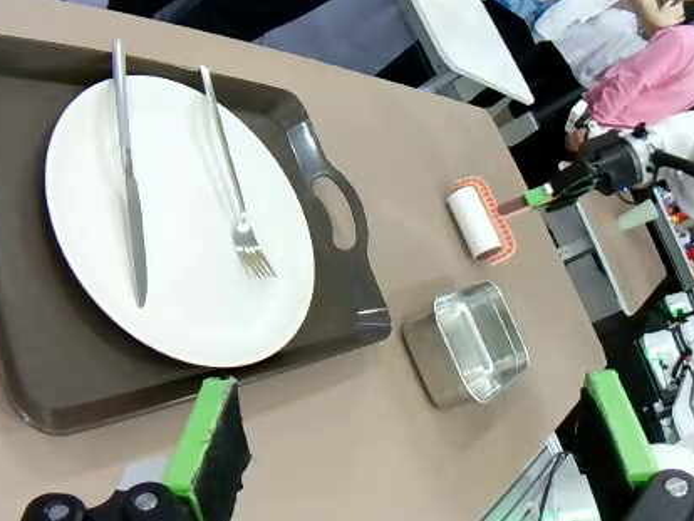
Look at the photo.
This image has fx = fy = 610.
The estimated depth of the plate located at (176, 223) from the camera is 47.2cm.
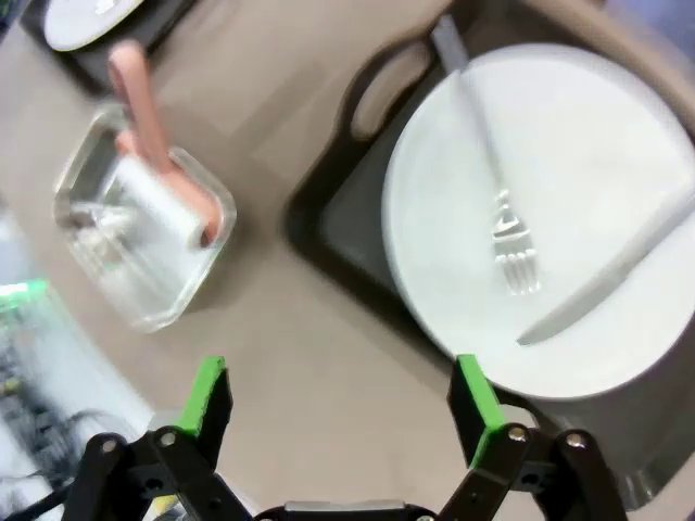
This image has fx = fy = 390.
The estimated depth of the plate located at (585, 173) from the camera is 25.4cm.
